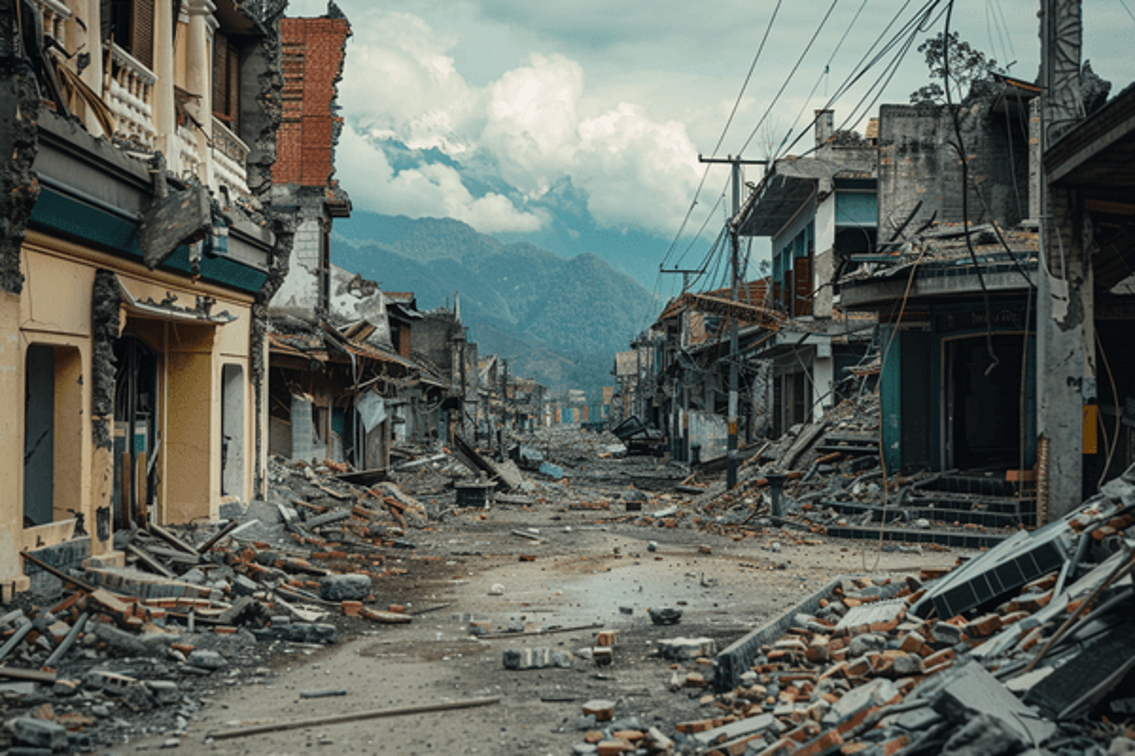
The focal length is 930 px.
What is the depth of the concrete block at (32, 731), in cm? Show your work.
Endpoints: (6, 728), (67, 738)
Actual span: about 35.4 cm
Apparent span = sqrt((67 - 6)^2 + (738 - 728)^2) = 62 px
Distance = focal length * actual span / apparent span = 930 * 35.4 / 62 = 531.0 cm
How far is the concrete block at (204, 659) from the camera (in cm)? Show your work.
Endpoints: (187, 656), (226, 663)
Actual span: about 30.1 cm
Apparent span = sqrt((226 - 187)^2 + (663 - 656)^2) = 40 px
Distance = focal length * actual span / apparent span = 930 * 30.1 / 40 = 699.8 cm
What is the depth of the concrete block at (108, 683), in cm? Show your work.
Endpoints: (85, 674), (132, 686)
Actual span: about 33.2 cm
Apparent span = sqrt((132 - 85)^2 + (686 - 674)^2) = 49 px
Distance = focal length * actual span / apparent span = 930 * 33.2 / 49 = 630.1 cm
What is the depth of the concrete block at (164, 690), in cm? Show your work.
Endpoints: (145, 686), (178, 686)
Actual span: about 22.2 cm
Apparent span = 178 - 145 = 33 px
Distance = focal length * actual span / apparent span = 930 * 22.2 / 33 = 625.6 cm
